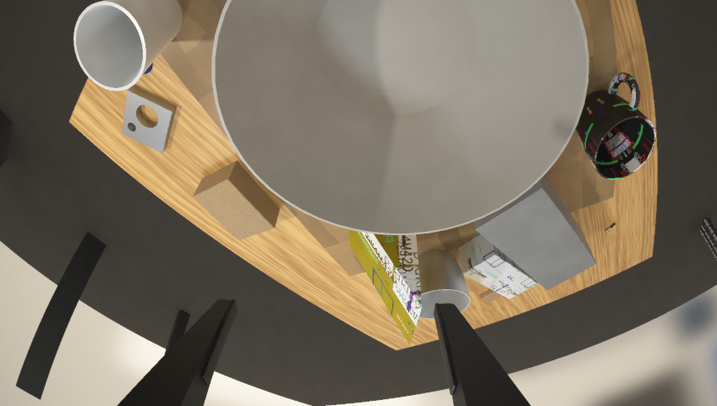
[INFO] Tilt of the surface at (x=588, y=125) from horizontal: 84 deg
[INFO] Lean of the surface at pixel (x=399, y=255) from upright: 0 deg
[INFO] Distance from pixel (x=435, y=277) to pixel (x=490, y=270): 8 cm
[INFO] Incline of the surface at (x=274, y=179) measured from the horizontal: 88 deg
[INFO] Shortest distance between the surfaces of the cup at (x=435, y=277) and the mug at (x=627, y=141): 23 cm
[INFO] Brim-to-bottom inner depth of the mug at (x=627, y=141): 6 cm
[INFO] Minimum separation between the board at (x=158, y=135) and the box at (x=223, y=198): 6 cm
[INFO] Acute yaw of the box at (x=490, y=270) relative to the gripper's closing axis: 38 deg
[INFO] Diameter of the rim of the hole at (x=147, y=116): 3 cm
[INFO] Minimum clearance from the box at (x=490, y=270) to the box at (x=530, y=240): 1 cm
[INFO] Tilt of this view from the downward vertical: 45 deg
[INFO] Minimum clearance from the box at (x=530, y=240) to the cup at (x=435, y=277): 8 cm
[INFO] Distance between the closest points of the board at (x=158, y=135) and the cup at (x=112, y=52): 6 cm
